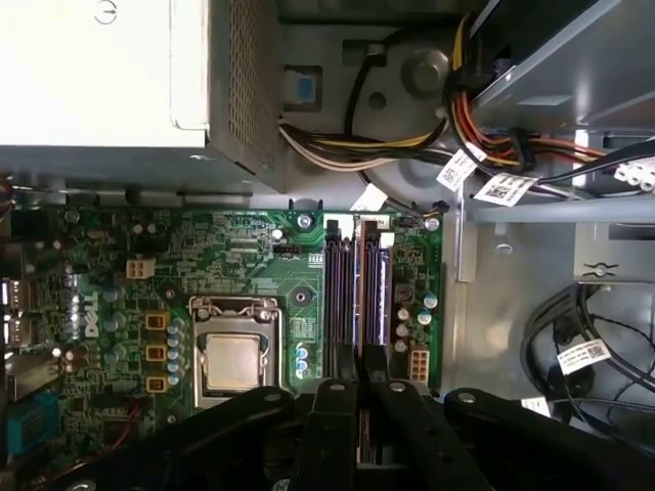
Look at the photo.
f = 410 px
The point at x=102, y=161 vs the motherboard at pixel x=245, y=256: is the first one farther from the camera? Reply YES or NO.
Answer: NO
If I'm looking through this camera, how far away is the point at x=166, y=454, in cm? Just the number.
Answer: 8.3
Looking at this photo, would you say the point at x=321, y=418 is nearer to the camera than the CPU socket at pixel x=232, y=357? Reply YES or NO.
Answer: YES
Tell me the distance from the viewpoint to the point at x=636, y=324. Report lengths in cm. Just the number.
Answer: 24.8
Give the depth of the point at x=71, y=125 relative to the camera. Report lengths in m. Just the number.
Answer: 0.085
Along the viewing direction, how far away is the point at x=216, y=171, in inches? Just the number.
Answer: 5.1
